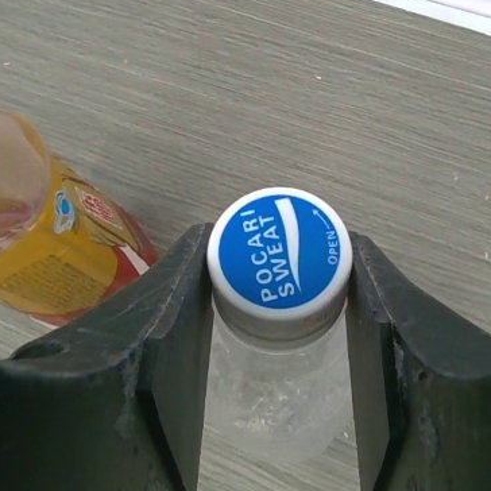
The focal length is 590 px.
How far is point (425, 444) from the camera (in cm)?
6.1
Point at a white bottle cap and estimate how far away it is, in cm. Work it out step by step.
Location: (278, 258)
Endpoints: (279, 188), (279, 348)
Apparent span = 348 - 188 = 160 px
Actual span: about 3.4 cm
Distance = focal length * actual span / apparent span = 590 * 3.4 / 160 = 12.5 cm
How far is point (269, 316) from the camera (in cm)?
11.3
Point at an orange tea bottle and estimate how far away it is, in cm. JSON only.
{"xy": [0, 221], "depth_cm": 20.0}
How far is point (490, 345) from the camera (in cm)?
7.8
